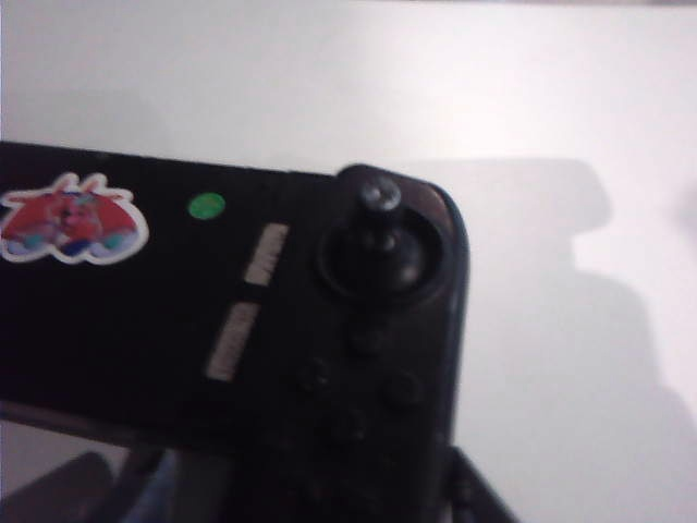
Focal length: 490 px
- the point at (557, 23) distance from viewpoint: 224mm.
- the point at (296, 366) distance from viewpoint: 96mm.
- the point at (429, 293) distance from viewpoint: 100mm.
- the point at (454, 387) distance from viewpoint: 93mm.
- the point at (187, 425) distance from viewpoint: 99mm.
